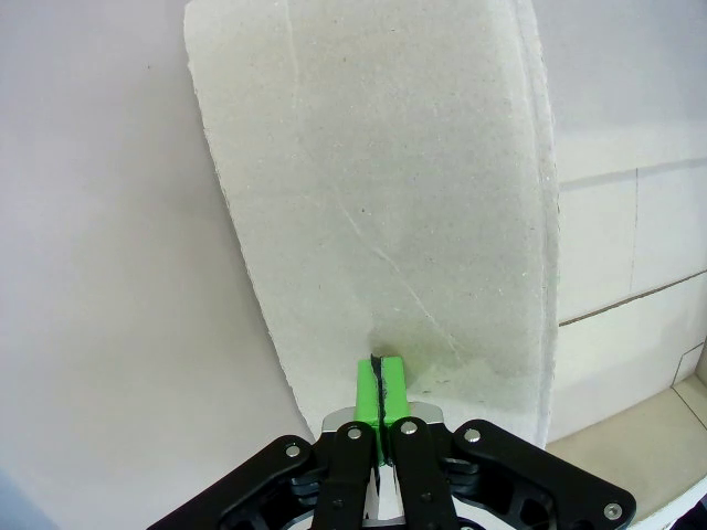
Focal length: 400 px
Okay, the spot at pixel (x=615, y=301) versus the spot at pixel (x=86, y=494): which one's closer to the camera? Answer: the spot at pixel (x=615, y=301)
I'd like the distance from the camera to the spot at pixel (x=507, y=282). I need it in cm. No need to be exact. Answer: roughly 13 cm
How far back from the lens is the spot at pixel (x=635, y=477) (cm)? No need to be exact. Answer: roughly 22 cm
